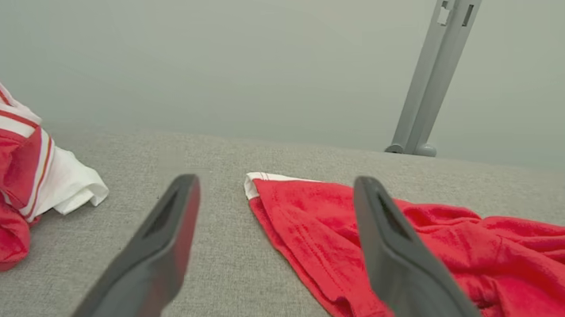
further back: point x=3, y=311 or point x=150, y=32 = point x=150, y=32
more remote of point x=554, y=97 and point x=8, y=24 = point x=554, y=97
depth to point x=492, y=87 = 28.7 inches
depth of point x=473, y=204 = 14.5 inches
